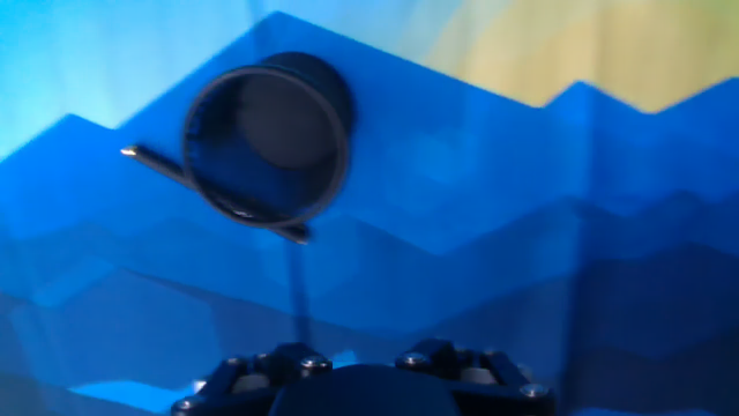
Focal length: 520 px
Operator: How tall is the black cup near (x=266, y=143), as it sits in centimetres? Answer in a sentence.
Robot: As it sits, the black cup near (x=266, y=143) is 9.3 cm tall.
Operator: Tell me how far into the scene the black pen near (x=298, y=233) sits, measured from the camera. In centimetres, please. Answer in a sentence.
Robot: Seen from the camera, the black pen near (x=298, y=233) lies at a depth of 39.6 cm.
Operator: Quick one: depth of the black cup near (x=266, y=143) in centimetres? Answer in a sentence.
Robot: From where the picture was taken, the black cup near (x=266, y=143) is about 36.8 cm away.
